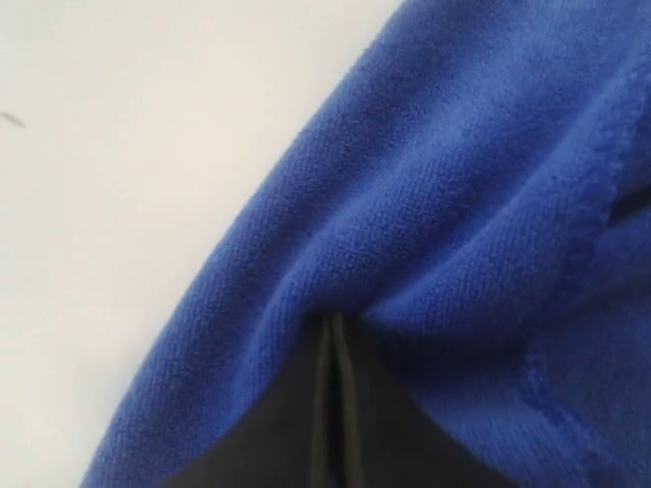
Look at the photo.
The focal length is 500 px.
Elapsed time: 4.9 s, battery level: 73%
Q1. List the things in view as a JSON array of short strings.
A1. ["blue cloth", "white surface", "dark gripper fingers", "small dark mark"]

Q2. Can you tell how far the spot at pixel x=373, y=78 is from the camera in centimeters?
A2. About 11.3 cm

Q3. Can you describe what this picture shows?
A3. A close-up of a soft, crumpled blue cloth on a white surface, with dark gripper fingers reaching in from the bottom.

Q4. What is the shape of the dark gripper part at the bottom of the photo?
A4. It tapers upward to a narrow end, with a thin gap running up its middle.

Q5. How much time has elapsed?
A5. 4.9 s

Q6. Does the camera see the spot at pixel x=605, y=272 at a greater distance than the spot at pixel x=311, y=464? Reply YES or NO.
A6. YES

Q7. Give me the depth of the towel at pixel x=458, y=203. Give it in centimeters.
A7. About 11.1 cm

